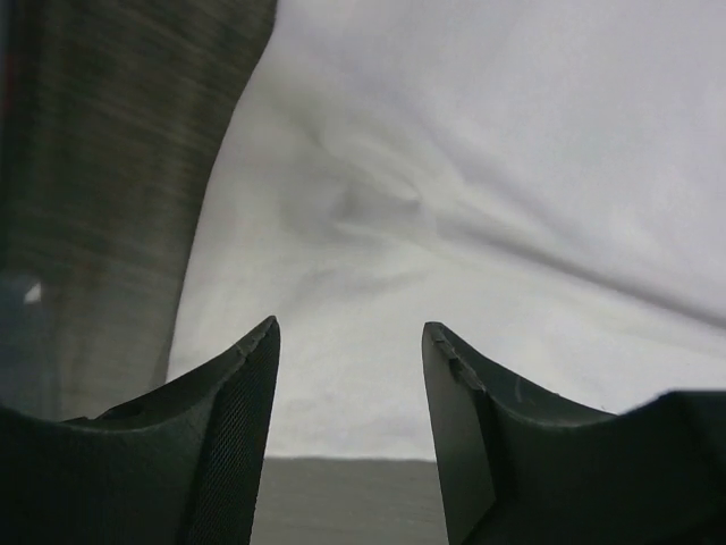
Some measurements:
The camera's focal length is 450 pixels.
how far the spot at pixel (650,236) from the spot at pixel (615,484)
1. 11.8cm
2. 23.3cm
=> 2
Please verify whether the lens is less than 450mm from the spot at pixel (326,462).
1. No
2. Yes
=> 2
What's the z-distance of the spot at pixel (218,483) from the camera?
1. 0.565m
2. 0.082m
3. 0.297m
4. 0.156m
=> 2
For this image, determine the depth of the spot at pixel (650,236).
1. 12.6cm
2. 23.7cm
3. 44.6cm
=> 2
